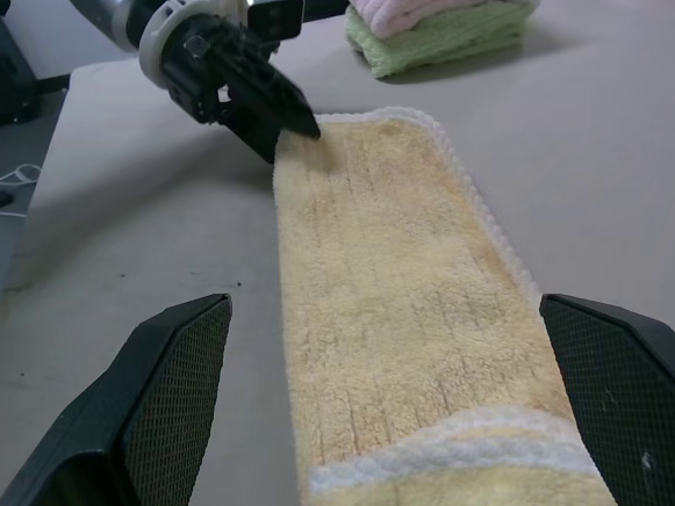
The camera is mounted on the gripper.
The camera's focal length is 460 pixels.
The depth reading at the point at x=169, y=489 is 6.6 cm.
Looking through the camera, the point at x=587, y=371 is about 8.3 cm away.
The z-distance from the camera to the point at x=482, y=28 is 40.3 cm.
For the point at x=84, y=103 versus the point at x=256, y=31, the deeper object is the point at x=84, y=103.
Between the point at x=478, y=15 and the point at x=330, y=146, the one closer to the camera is the point at x=330, y=146.
